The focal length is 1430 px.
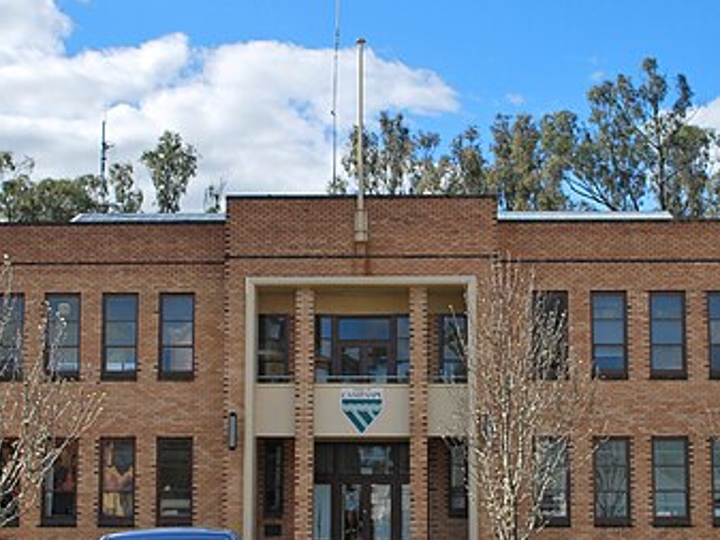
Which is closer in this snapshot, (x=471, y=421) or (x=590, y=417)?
(x=471, y=421)

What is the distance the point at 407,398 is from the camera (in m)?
33.1

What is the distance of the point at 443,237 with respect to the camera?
1299 inches

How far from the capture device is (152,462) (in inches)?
1318

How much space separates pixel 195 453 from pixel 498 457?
13.4 meters

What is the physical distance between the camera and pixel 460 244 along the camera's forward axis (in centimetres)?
3295

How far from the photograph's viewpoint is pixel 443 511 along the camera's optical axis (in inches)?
1334

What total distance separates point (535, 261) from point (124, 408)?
10.3m

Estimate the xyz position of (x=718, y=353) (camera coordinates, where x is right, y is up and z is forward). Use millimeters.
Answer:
(8440, -1955, 33248)

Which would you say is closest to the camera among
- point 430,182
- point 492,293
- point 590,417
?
point 492,293

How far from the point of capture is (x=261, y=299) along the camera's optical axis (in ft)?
113

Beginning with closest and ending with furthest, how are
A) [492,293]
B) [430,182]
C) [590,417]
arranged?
[492,293]
[590,417]
[430,182]

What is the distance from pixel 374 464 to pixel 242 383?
13.1 ft

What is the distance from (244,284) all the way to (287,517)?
18.9ft

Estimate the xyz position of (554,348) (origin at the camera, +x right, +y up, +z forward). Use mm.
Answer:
(3904, -1586, 28502)

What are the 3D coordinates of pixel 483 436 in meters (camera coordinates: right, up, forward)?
(2.02, -2.72, 23.16)

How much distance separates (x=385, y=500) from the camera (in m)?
34.3

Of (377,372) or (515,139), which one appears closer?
(377,372)

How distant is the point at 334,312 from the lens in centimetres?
3462

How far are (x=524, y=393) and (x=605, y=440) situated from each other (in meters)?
12.1

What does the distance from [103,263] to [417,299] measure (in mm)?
7552

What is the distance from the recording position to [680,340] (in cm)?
3329

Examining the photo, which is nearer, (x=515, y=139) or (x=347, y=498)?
(x=347, y=498)
